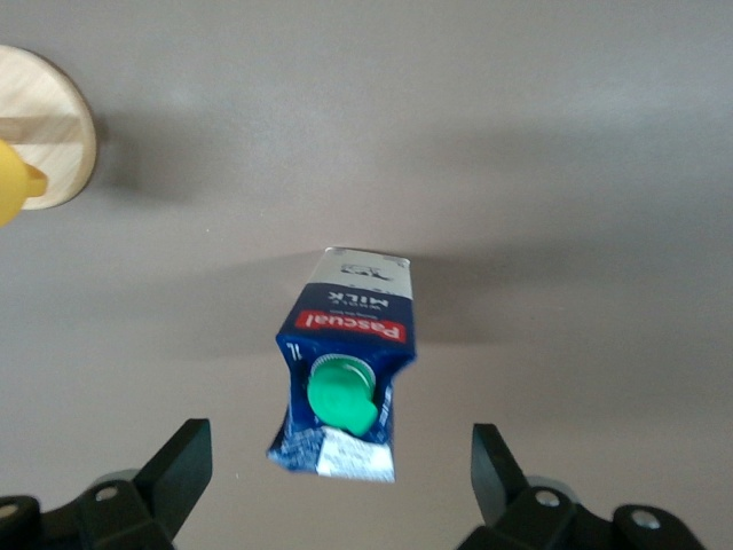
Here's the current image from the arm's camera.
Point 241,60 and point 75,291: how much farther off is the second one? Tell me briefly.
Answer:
The camera's distance to point 75,291 is greater than its distance to point 241,60 by 2.5 inches.
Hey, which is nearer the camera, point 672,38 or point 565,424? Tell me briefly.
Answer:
For point 672,38 versus point 565,424, closer to the camera is point 672,38.
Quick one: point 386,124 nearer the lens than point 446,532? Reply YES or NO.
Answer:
YES
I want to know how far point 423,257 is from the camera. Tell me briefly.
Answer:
The distance from the camera to point 423,257 is 15.5 inches.
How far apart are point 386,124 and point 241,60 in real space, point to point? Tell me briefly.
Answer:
Point 386,124 and point 241,60 sit about 5.0 inches from each other.
